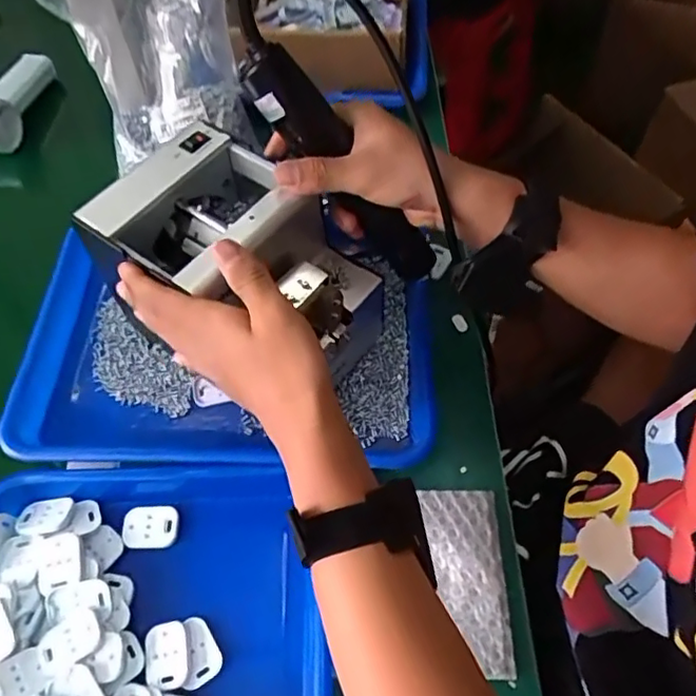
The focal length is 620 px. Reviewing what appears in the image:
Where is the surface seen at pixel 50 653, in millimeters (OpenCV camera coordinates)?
(-189, 194, 394)

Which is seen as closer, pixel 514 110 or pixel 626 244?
pixel 626 244

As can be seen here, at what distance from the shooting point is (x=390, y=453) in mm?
464

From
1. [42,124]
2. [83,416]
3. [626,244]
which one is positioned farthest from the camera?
[42,124]

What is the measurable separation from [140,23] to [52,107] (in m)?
0.266

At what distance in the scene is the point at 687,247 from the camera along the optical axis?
433 millimetres

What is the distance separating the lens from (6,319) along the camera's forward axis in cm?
100.8

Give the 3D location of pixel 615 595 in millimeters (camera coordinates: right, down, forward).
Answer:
(169, 156, 391)

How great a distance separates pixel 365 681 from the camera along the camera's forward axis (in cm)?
30.4

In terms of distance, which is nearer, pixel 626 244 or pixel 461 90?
pixel 626 244

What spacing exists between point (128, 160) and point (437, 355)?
338 mm

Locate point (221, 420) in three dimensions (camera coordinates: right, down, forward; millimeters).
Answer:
(-102, 58, 502)

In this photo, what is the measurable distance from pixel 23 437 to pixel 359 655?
0.321m

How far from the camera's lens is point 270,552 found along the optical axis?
443 millimetres

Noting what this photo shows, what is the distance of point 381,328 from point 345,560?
250 millimetres

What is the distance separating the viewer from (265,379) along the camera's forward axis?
0.351 metres

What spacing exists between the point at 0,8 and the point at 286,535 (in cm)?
88.6

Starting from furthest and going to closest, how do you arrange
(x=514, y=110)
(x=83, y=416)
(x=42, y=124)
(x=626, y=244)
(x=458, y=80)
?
(x=514, y=110) → (x=458, y=80) → (x=42, y=124) → (x=83, y=416) → (x=626, y=244)

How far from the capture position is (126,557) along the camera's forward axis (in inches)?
17.39

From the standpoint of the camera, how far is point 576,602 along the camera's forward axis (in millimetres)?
404

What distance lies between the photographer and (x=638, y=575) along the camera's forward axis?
0.392 m

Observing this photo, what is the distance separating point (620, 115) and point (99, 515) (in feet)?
6.322

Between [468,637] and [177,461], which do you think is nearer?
[468,637]
